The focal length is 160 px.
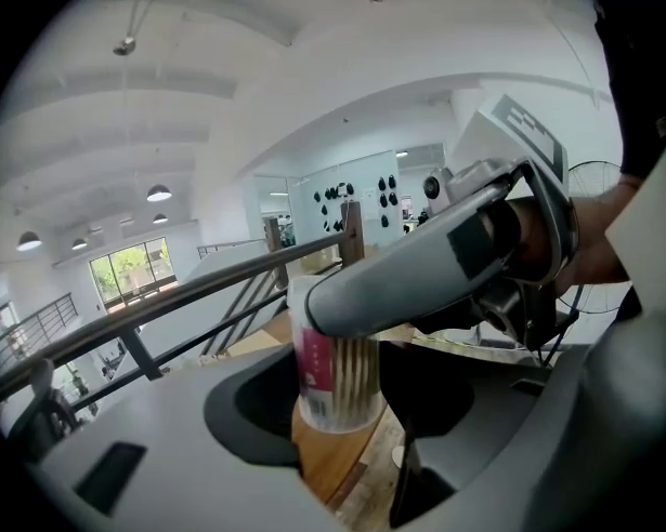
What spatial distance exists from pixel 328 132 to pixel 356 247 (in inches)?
126.52

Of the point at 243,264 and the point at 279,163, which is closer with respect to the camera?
the point at 243,264

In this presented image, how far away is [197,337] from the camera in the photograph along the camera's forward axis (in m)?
0.563

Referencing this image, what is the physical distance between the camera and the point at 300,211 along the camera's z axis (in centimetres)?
410.8

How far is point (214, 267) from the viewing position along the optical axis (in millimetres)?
1780

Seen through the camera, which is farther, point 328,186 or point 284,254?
point 328,186

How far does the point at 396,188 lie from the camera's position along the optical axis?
2.863 metres

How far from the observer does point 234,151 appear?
2.174 metres

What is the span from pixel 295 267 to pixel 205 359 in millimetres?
3933

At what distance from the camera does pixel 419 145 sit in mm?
2348

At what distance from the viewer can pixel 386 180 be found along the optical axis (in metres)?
2.918

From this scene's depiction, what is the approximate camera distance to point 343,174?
336.7 centimetres

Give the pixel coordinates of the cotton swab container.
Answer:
[337,385]

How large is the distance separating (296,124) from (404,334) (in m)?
2.055

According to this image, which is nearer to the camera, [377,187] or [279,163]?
[377,187]

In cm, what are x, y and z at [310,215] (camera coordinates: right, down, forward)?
(-60.3, -133.3, 420.7)

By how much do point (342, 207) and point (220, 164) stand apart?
9.662ft

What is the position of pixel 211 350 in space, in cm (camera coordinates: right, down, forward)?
(-149.8, 104.8, 163.0)
